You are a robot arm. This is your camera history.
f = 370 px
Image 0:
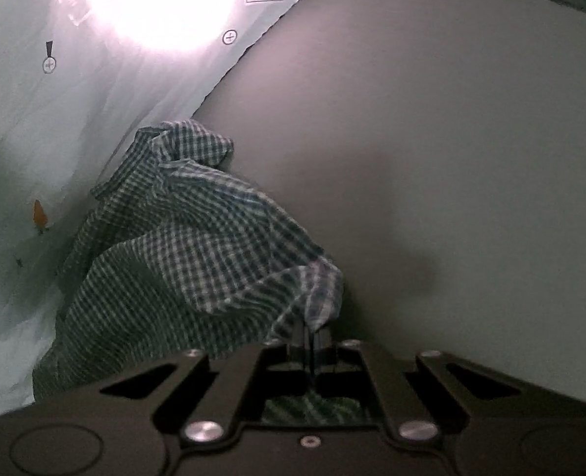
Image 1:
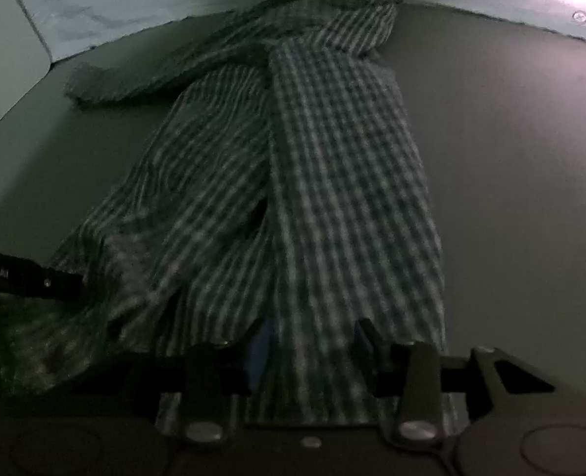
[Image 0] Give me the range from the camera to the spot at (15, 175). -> 0.418 meters
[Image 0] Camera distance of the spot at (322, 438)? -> 0.055 meters
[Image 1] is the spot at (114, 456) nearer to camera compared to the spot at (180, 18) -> Yes
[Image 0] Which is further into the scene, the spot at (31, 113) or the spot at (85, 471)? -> The spot at (31, 113)
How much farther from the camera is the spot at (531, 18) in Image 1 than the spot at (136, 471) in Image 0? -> 0.347 meters
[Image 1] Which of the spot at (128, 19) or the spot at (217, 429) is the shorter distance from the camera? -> The spot at (217, 429)
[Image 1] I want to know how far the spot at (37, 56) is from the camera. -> 0.659 meters
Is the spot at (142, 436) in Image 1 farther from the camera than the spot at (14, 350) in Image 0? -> No
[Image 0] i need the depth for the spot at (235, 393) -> 0.070 meters
